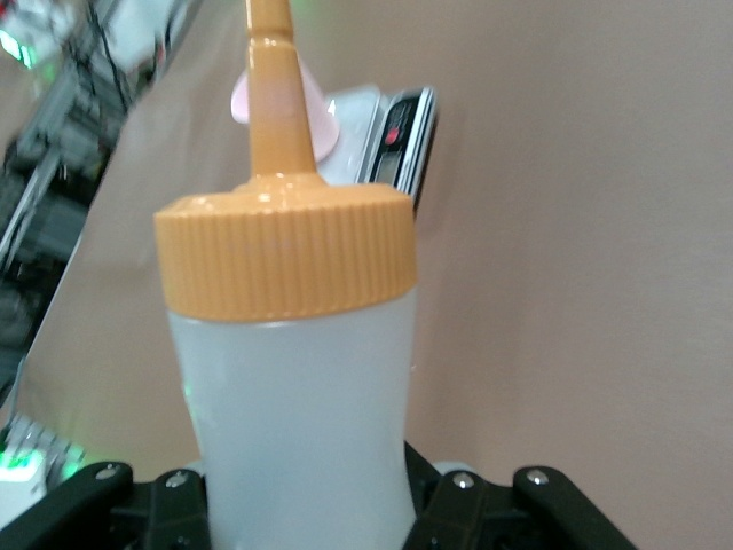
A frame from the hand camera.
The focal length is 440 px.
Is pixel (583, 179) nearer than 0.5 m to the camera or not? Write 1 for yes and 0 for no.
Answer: 1
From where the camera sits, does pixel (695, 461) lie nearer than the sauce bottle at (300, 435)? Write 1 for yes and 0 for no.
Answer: 0
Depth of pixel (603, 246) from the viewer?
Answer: 31.3 cm
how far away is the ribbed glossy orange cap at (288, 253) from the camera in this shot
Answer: 8.4 cm
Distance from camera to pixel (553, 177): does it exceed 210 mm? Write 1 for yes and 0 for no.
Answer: 1
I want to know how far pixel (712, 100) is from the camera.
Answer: 31.0 cm
